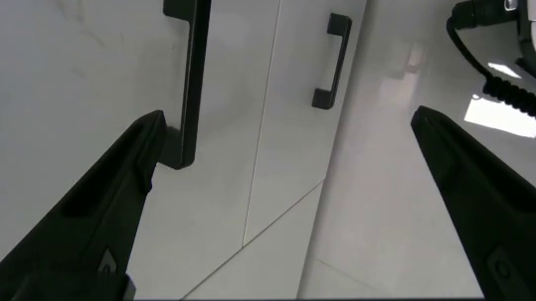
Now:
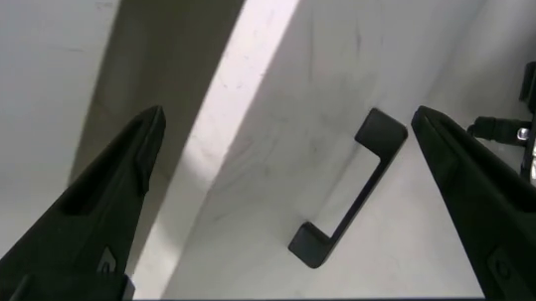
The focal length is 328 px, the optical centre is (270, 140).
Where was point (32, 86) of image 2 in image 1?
out of view
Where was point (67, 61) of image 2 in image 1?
out of view
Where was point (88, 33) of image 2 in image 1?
out of view
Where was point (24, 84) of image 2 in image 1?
out of view
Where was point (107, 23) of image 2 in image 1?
out of view
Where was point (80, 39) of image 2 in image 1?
out of view
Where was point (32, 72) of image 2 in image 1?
out of view
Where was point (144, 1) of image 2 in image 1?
out of view
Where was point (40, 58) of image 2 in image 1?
out of view
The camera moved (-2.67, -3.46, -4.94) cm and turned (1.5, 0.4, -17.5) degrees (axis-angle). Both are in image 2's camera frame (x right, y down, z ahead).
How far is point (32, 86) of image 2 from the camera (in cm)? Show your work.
In image 1: out of view, so can't triangulate
Depth by eye ≈ 12.7 cm
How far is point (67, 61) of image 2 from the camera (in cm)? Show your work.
In image 1: out of view, so can't triangulate
Depth by eye ≈ 13.1 cm
